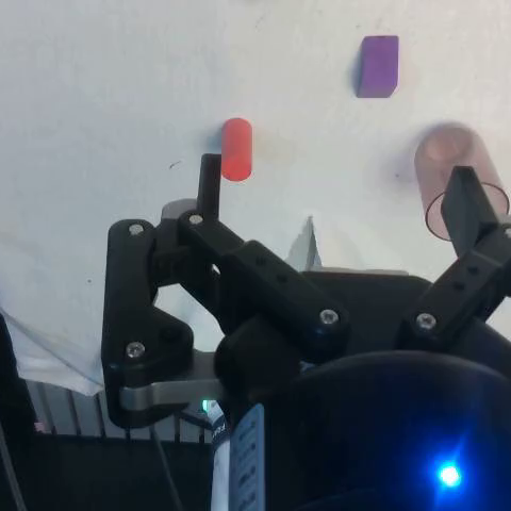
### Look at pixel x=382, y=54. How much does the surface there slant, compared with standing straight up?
46°

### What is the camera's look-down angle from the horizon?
45°

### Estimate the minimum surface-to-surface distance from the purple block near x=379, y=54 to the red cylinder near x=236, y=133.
3.9 inches

